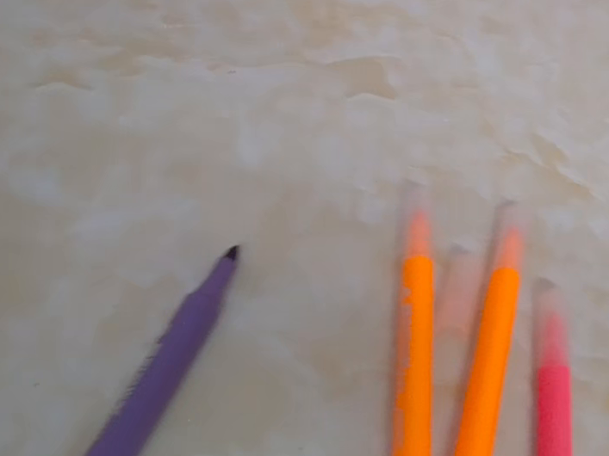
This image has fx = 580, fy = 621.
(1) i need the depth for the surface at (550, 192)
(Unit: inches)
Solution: The surface at (550, 192) sits about 11.8 inches away.
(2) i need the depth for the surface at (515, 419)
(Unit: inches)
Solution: The surface at (515, 419) sits about 9.7 inches away.
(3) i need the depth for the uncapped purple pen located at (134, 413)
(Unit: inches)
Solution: The uncapped purple pen located at (134, 413) sits about 9.4 inches away.
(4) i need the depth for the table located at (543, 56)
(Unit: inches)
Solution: The table located at (543, 56) sits about 13.6 inches away.
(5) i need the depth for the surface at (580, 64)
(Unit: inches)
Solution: The surface at (580, 64) sits about 13.6 inches away.
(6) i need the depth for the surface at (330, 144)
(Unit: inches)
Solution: The surface at (330, 144) sits about 12.1 inches away.
